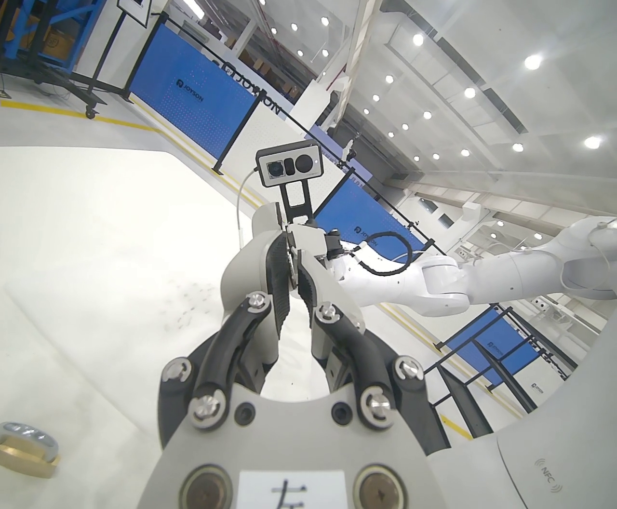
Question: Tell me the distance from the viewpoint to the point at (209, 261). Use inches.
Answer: 17.1 inches

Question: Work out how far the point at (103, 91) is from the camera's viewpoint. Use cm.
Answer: 247.4 centimeters

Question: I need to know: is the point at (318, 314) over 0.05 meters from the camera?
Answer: yes

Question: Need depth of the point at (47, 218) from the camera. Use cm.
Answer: 26.8 centimeters

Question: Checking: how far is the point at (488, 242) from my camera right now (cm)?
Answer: 509.2 centimeters

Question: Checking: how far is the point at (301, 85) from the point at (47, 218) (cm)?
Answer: 680.5 centimeters

